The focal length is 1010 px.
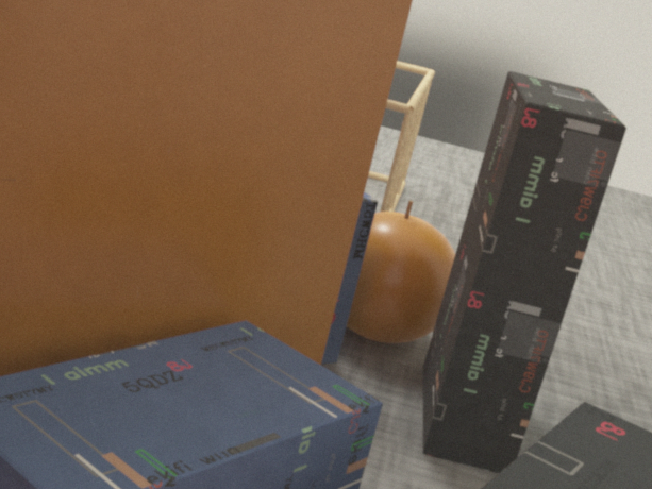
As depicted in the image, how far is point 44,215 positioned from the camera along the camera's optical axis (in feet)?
1.023

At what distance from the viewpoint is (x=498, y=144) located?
0.457 metres

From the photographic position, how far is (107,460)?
26.6 centimetres

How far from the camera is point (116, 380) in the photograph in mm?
308

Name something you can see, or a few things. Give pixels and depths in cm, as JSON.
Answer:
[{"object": "box", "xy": [515, 268], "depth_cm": 42.1}]

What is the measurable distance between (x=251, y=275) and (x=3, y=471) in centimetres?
13.6

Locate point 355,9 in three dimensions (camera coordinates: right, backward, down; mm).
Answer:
(10, -354, -83)

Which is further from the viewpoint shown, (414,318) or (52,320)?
(414,318)

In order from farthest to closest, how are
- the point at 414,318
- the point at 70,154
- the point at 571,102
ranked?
the point at 414,318 → the point at 571,102 → the point at 70,154

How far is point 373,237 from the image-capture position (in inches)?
20.91

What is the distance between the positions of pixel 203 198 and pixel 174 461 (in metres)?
0.105

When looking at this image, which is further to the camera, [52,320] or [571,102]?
[571,102]

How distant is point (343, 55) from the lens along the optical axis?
35.9cm

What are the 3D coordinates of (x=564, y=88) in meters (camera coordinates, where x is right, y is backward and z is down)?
(0.110, -0.469, -0.072)

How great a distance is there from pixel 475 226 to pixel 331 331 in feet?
0.316

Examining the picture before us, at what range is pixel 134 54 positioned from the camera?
12.17 inches

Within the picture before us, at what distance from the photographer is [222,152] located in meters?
0.343

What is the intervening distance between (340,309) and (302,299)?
115 mm
